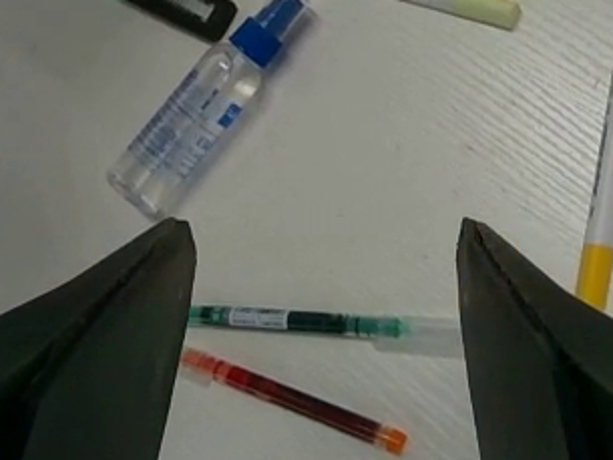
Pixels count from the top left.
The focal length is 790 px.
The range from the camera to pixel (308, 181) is 38 cm.
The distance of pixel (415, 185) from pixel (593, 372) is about 28 cm.
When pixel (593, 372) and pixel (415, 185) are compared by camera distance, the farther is pixel (415, 185).
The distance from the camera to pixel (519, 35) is 35 cm.
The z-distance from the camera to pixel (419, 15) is 37 cm.
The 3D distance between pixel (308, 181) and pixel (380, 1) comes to 10 cm.
